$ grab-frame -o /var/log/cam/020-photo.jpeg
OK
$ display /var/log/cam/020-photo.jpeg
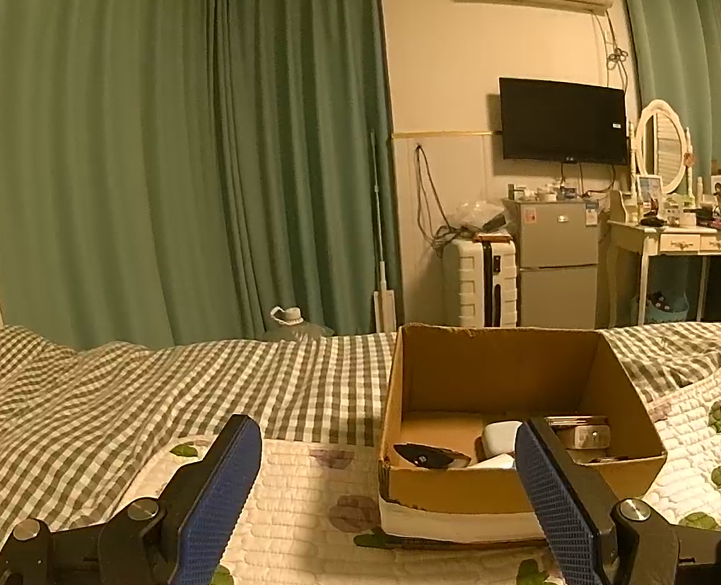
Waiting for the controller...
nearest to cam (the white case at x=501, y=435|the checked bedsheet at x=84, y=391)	The white case
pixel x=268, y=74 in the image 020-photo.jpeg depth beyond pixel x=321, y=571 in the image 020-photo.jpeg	1.7 metres
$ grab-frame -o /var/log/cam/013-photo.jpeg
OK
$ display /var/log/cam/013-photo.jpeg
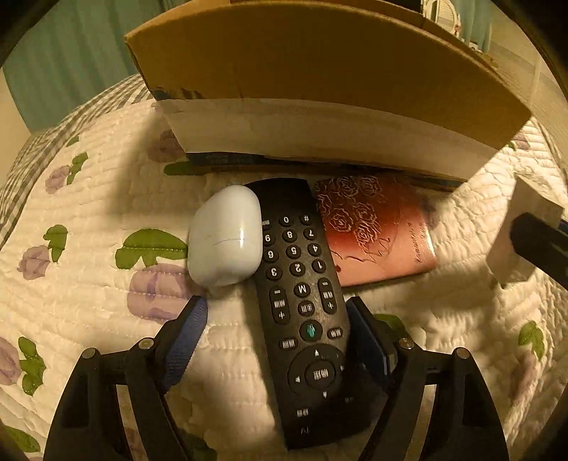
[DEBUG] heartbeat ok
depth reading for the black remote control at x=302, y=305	0.1 metres
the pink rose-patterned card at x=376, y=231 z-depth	0.1 metres
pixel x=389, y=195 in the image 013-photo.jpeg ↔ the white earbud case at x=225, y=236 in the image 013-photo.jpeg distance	0.1 metres
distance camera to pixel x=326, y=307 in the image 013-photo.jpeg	0.1 metres
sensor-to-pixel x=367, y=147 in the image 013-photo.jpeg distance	0.1 metres
